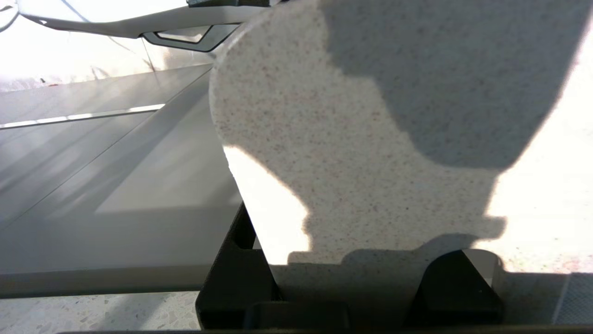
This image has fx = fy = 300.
- pixel (68, 185) observed depth (centimetres): 31.7
- pixel (179, 66) distance from lens (centimetres): 71.0
- sensor-to-pixel (37, 205) distance (centimetres): 30.1
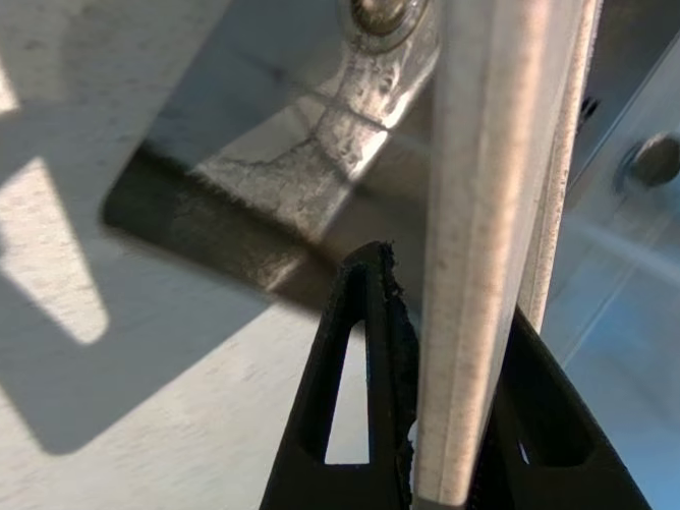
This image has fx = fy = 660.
- pixel (182, 325) observed depth (centimetres): 32.5
- pixel (316, 8) distance from lens (centimetres): 56.0
- sensor-to-pixel (158, 393) distance (centimetres): 33.7
